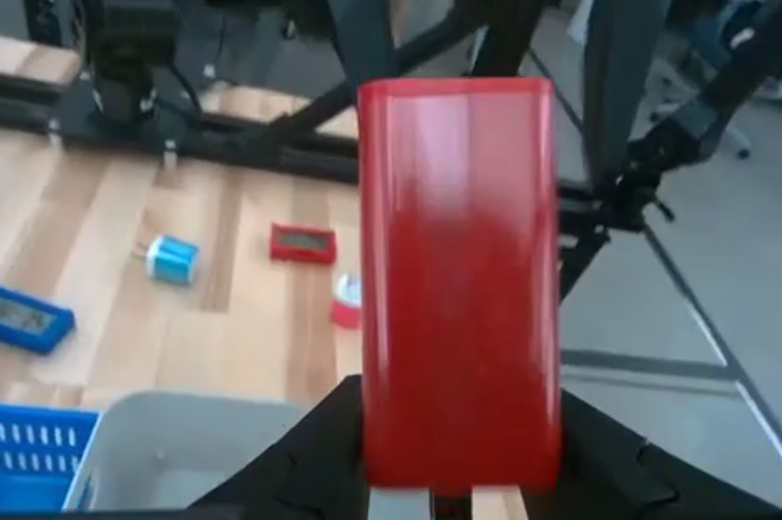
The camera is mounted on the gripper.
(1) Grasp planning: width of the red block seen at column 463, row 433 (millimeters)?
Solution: 28 millimeters
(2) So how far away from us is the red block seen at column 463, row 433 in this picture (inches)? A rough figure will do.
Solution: 3 inches
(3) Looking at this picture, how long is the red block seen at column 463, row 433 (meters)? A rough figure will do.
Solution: 0.06 meters
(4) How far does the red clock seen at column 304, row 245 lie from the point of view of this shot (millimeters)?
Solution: 521 millimeters
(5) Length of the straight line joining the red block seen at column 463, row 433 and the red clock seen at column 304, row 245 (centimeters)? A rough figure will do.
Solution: 46 centimeters
